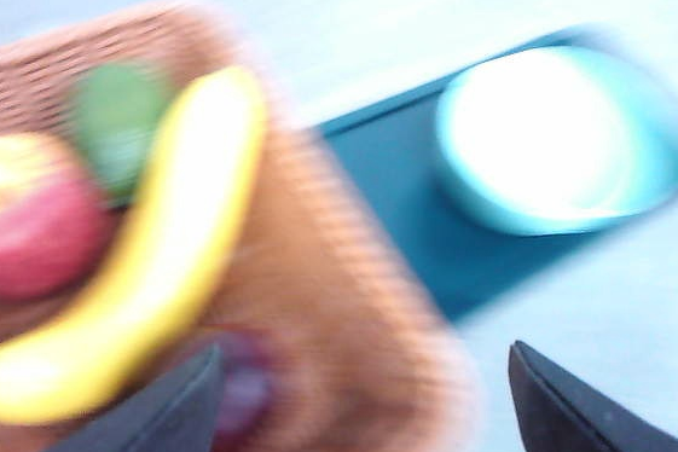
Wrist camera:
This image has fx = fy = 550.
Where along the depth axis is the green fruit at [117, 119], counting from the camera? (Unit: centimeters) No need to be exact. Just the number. 27
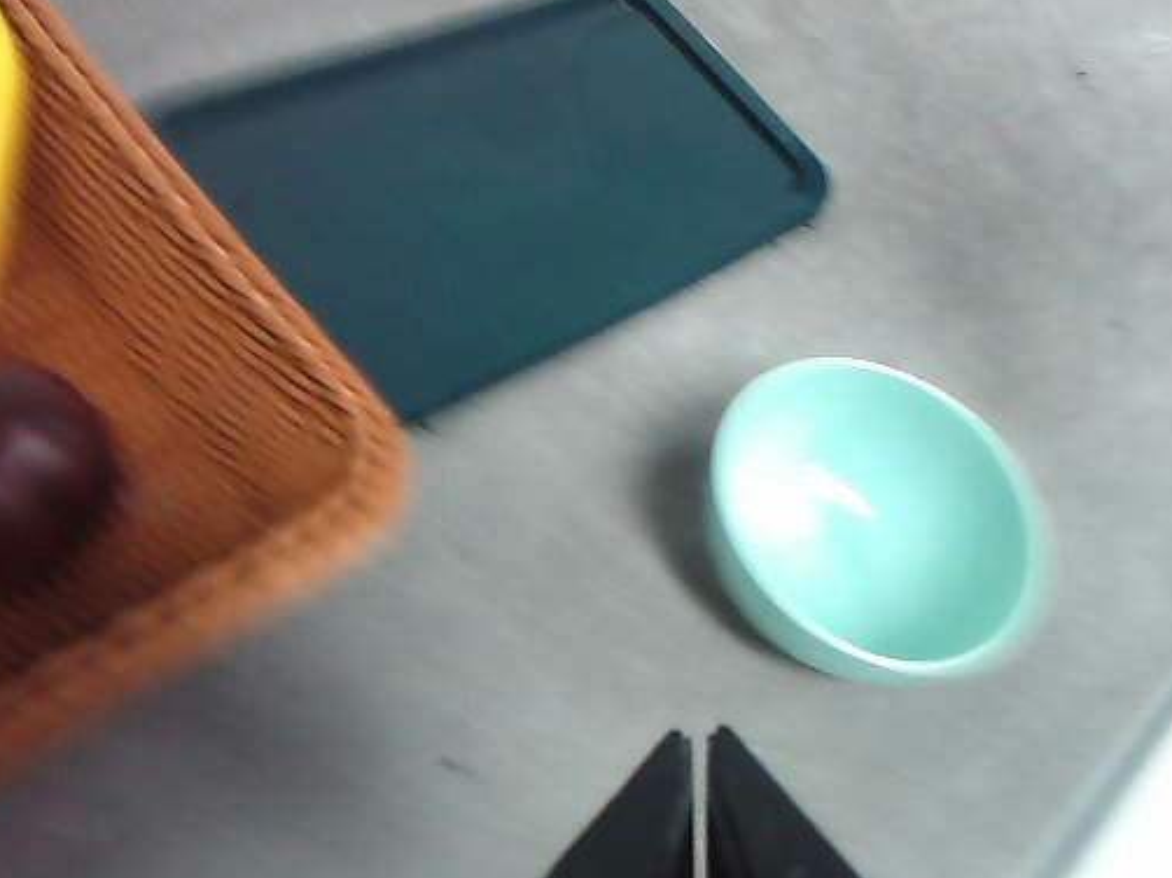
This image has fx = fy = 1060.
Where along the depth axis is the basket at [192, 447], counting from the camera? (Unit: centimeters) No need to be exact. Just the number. 34
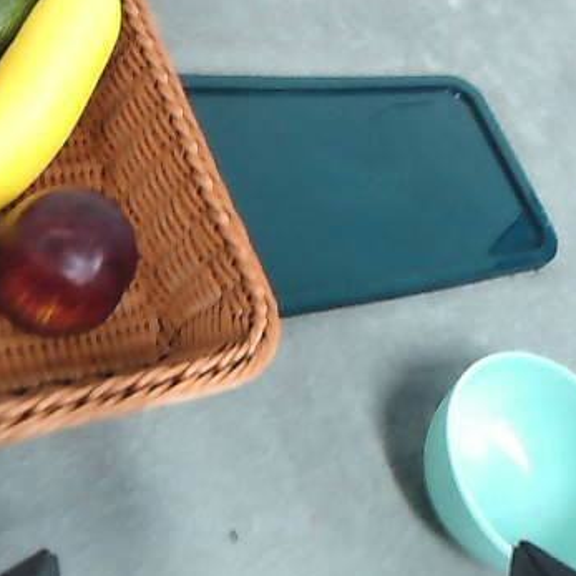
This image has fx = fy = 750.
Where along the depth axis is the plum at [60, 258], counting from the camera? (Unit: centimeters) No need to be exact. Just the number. 30
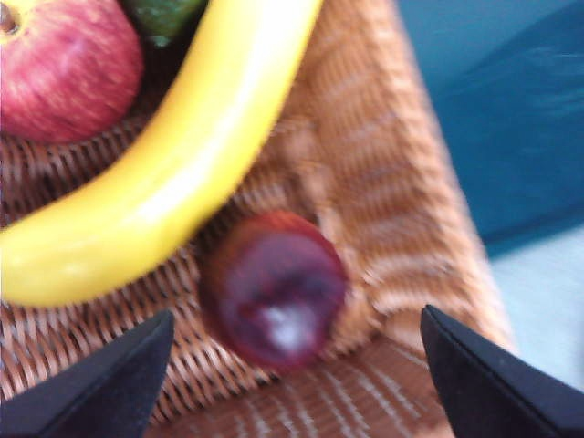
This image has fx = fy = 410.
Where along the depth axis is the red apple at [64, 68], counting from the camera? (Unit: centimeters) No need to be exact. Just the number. 14
